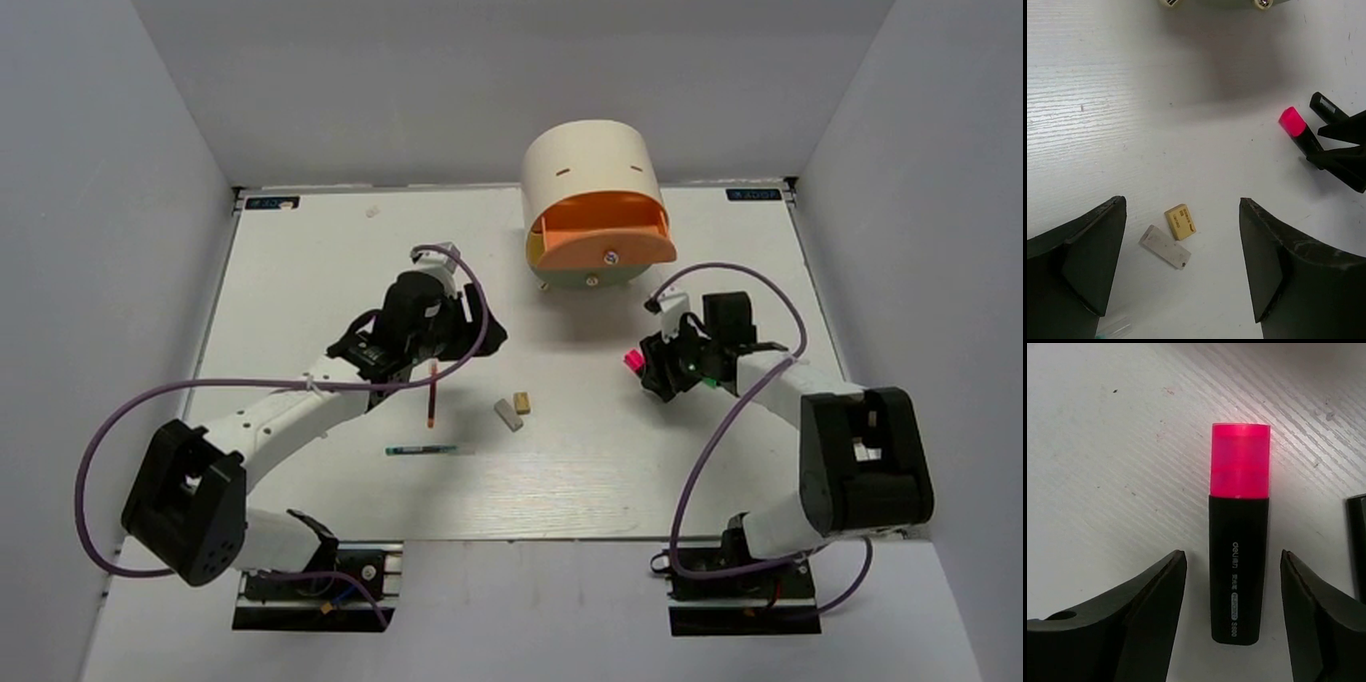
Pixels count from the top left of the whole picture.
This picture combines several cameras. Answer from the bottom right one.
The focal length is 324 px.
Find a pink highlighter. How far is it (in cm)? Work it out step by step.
Location: (1240, 543)
Edge pixels: (1237, 644), (1239, 424)
Size in pixels = √((1239 - 1237)² + (644 - 424)²) = 220 px
Real size ≈ 10.3 cm
Distance from the camera = focal length · real size / size in pixels = 324 · 10.3 / 220 = 15.2 cm
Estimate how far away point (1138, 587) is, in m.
0.10
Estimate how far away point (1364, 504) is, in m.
0.14
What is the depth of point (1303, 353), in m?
0.14
